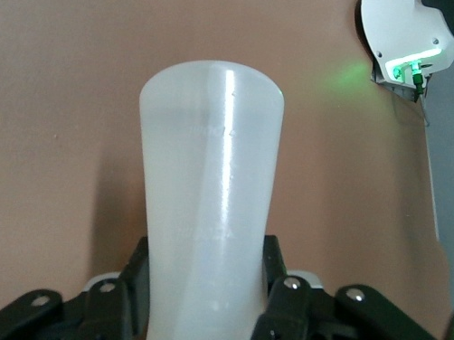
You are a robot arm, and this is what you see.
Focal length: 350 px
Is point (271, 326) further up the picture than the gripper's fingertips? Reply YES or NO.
NO
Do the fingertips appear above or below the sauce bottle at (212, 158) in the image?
below
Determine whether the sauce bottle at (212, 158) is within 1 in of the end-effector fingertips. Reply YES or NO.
NO
